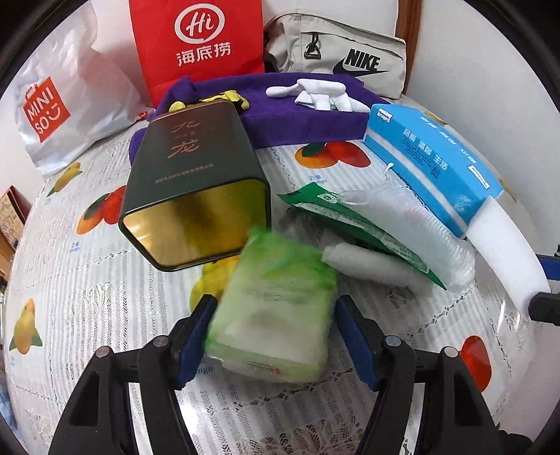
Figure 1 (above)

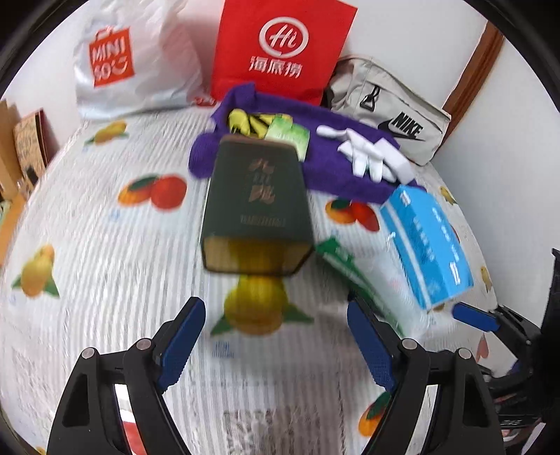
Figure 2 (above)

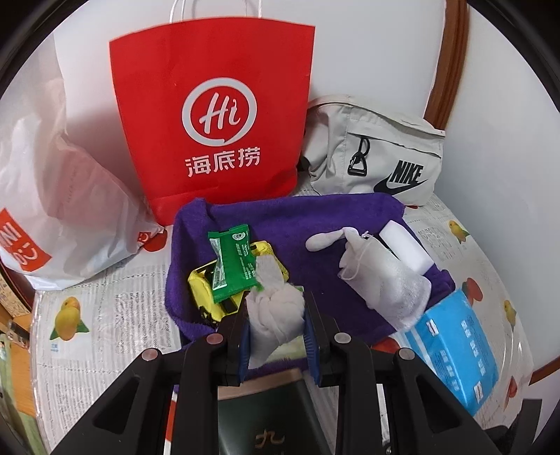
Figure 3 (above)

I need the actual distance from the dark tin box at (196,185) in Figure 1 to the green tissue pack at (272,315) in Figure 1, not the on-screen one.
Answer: Approx. 7 centimeters
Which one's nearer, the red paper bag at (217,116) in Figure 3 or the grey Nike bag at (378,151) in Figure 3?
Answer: The red paper bag
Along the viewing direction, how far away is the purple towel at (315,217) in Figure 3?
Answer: Approx. 32 centimeters
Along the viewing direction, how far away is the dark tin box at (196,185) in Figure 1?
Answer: Approx. 9 centimeters
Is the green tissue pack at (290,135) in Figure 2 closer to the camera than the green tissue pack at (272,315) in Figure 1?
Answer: No
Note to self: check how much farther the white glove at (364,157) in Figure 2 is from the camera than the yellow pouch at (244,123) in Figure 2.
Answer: Approx. 5 centimeters
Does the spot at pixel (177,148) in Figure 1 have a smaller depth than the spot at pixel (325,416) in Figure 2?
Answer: Yes
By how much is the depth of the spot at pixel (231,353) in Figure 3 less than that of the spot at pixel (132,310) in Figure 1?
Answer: 5 centimeters
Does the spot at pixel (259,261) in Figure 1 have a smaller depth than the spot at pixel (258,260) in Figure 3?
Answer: Yes
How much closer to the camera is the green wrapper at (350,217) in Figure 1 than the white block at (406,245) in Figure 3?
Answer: 11 centimeters
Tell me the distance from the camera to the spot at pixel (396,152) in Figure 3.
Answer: Approx. 30 centimeters
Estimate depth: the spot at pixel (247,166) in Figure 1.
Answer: Approx. 10 centimeters
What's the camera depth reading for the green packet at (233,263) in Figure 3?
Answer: Approx. 21 centimeters
